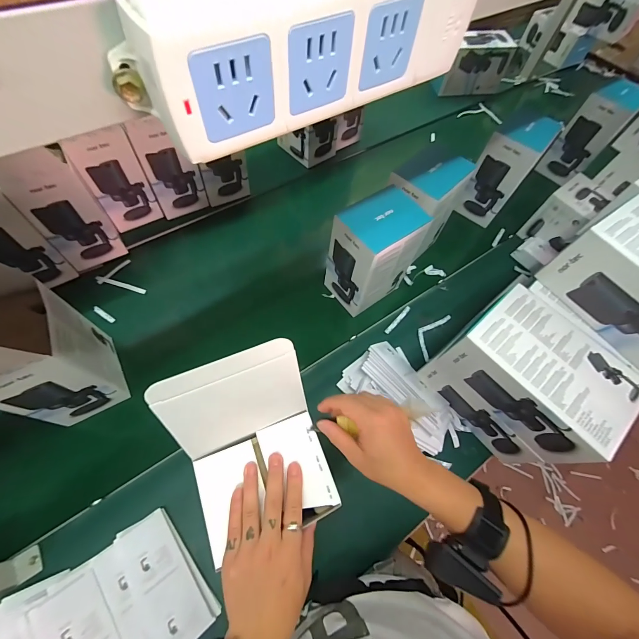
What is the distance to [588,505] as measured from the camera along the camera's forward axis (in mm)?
1290

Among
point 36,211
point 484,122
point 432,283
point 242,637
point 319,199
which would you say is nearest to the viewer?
point 242,637

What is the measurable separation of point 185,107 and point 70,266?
78.1 centimetres

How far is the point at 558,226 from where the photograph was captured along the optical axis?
0.78m

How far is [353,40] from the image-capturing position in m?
0.14

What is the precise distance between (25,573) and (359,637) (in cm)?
52.7

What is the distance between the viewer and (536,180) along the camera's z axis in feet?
3.43

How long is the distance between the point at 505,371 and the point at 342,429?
25.9cm

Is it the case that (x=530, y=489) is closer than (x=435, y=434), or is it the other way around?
(x=435, y=434)

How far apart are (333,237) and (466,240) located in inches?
23.47

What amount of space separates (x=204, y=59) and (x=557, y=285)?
57.4cm

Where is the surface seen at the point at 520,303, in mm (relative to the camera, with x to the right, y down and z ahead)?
(320, -25, 500)

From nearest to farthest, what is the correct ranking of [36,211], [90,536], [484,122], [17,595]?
[17,595], [90,536], [36,211], [484,122]

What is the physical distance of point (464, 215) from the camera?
2.967 ft

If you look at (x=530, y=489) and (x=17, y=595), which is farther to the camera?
(x=530, y=489)

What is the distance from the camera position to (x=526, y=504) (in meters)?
1.29

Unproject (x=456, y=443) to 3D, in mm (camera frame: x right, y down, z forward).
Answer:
(271, 244, 621)

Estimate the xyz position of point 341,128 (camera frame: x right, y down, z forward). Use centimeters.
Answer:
(6.4, -56.2, 92.6)

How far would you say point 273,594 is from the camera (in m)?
0.30

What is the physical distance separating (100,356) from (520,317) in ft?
2.36

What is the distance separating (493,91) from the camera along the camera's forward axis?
1.17m

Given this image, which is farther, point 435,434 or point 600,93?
point 600,93

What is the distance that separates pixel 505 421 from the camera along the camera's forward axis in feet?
1.74
